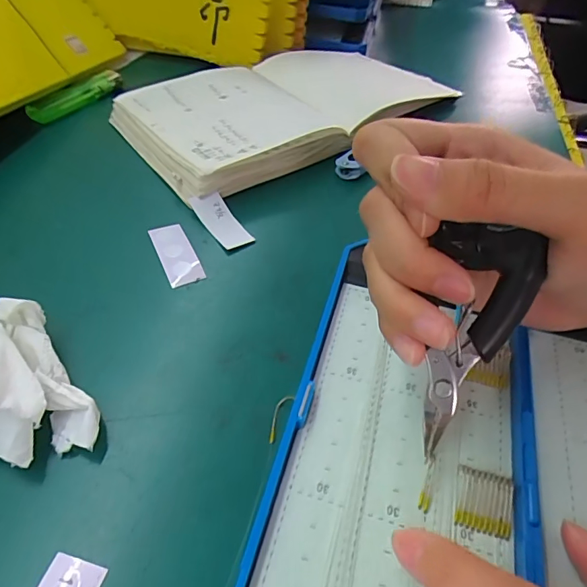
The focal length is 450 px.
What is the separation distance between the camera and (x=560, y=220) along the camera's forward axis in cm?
13.1

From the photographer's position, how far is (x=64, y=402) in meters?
0.173

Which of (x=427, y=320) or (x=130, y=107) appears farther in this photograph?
(x=130, y=107)

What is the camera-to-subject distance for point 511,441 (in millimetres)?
176

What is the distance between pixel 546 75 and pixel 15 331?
452 millimetres

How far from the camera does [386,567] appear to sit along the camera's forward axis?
0.480 ft

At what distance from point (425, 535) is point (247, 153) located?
220mm

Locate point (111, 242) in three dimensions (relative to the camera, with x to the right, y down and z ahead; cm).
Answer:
(-12.1, -3.4, 29.8)

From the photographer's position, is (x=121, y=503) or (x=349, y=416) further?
(x=349, y=416)

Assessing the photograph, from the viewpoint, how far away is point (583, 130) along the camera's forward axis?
24.56 inches

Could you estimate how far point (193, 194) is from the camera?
26.6 centimetres

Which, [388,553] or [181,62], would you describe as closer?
[388,553]

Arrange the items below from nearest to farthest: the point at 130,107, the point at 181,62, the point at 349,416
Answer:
the point at 349,416, the point at 130,107, the point at 181,62

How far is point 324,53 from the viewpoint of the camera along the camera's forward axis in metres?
0.414

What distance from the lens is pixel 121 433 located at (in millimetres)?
176

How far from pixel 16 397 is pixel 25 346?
28 mm

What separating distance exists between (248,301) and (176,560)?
0.380ft

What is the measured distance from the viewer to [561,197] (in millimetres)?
129

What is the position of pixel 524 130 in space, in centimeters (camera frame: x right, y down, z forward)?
(40.8, -28.8, 79.4)

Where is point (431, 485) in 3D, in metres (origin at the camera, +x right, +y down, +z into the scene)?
(0.051, 0.070, 0.164)

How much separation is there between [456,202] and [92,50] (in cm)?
41.1

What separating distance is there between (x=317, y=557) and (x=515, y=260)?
0.118 m

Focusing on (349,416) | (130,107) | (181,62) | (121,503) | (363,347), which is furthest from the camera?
(181,62)
